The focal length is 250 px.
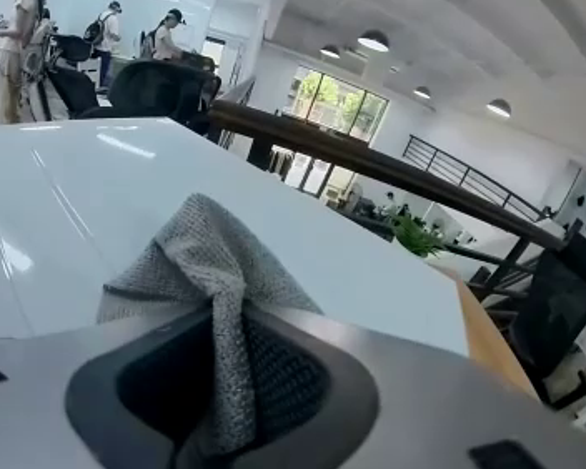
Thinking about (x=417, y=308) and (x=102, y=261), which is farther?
(x=417, y=308)

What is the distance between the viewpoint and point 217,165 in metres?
0.27

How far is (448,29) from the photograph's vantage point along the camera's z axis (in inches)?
145.51

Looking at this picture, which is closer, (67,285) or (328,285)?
(67,285)

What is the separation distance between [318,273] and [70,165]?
22.8 cm

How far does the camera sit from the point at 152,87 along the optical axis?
0.52 meters

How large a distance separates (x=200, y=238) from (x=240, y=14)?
5.39 meters

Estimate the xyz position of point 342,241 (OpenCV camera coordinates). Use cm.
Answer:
(4.6, 0.8, 24.7)

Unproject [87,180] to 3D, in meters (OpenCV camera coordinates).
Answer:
(-0.162, -0.037, 0.156)

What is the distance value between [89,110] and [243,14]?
4911mm

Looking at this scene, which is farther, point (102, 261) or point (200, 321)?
point (102, 261)

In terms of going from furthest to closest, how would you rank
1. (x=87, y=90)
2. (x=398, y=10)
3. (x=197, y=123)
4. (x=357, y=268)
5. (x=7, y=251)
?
(x=398, y=10), (x=87, y=90), (x=197, y=123), (x=357, y=268), (x=7, y=251)

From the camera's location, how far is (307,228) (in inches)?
9.47

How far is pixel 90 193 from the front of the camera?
5.85 inches

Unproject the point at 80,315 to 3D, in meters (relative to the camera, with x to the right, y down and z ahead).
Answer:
(-0.097, 0.044, 0.095)

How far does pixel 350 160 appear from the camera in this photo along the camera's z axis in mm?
773

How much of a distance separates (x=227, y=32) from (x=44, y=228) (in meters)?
5.49

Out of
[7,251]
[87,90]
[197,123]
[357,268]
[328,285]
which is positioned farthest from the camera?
[87,90]

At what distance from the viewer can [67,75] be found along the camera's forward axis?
2.852 feet

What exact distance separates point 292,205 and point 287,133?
503 mm

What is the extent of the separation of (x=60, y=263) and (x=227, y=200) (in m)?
0.14

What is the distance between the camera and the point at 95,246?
12.2cm

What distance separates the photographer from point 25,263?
0.09 m
